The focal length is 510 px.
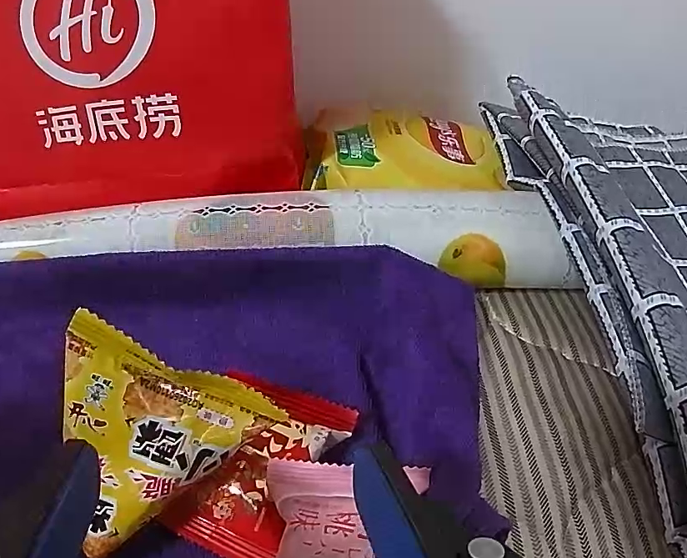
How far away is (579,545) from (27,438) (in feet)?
0.795

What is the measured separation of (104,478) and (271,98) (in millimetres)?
211

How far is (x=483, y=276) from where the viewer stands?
0.908 feet

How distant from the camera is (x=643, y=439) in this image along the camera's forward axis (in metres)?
0.200

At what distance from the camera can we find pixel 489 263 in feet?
0.901

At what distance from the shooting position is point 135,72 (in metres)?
0.253

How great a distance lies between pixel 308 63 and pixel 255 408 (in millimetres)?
296

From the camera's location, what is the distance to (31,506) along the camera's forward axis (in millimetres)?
71

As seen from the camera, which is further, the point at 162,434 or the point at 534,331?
the point at 534,331

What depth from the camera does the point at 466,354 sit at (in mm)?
229

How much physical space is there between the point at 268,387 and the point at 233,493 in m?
0.050

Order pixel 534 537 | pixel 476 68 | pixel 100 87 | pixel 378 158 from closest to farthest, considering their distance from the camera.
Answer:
1. pixel 534 537
2. pixel 100 87
3. pixel 378 158
4. pixel 476 68

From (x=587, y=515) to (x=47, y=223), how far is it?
1.010 feet

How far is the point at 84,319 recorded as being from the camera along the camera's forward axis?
5.15 inches

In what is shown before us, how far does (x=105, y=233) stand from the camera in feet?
0.831

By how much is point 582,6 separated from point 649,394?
0.313 m

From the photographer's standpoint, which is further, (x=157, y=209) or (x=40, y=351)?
(x=157, y=209)

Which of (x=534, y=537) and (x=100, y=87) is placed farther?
(x=100, y=87)

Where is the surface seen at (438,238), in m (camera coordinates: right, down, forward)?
(0.051, -0.021, 0.271)

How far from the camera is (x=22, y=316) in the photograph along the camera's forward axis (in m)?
0.245

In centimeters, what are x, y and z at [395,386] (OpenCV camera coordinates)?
(2.2, 4.3, 20.5)

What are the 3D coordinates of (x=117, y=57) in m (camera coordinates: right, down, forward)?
(-0.119, -0.127, 0.247)

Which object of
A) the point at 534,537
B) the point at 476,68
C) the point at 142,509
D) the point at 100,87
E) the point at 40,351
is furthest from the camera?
the point at 476,68
